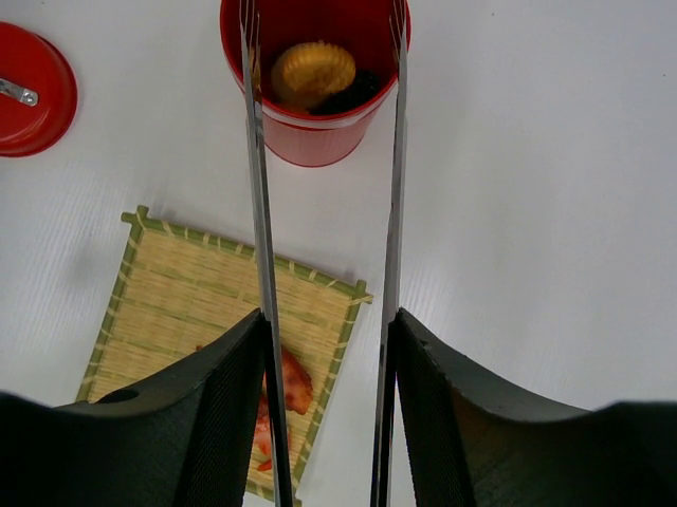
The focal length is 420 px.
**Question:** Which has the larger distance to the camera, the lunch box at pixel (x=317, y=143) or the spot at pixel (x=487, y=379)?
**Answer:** The lunch box at pixel (x=317, y=143)

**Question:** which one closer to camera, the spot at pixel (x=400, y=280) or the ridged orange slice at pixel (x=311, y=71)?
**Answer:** The ridged orange slice at pixel (x=311, y=71)

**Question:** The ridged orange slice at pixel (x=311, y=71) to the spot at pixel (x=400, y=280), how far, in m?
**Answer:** 0.196 meters

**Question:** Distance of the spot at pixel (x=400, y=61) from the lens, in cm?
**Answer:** 24.1 centimeters

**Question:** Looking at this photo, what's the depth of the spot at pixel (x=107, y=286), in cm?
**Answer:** 36.8 centimeters

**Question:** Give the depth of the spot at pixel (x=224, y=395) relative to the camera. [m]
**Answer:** 0.087 meters

